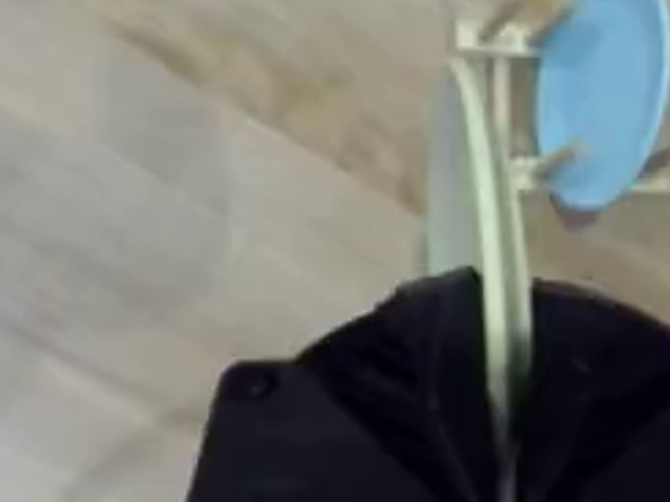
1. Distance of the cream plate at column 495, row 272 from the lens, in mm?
174 mm
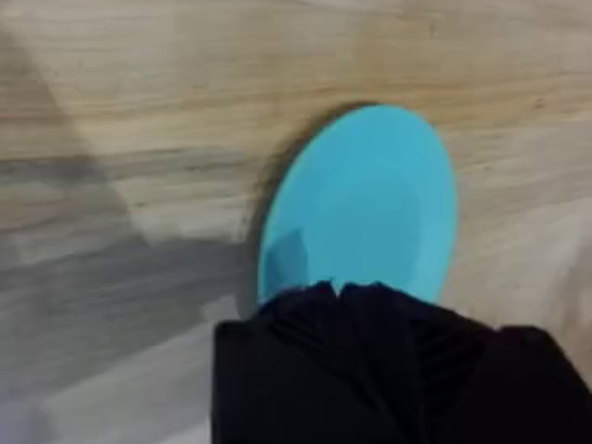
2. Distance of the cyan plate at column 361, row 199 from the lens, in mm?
244 mm
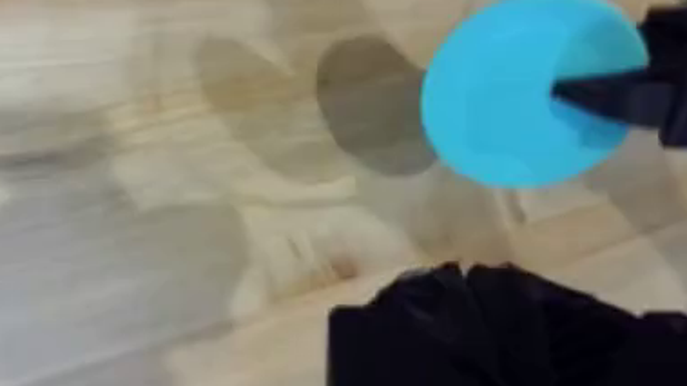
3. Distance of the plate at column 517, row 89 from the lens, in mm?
355 mm
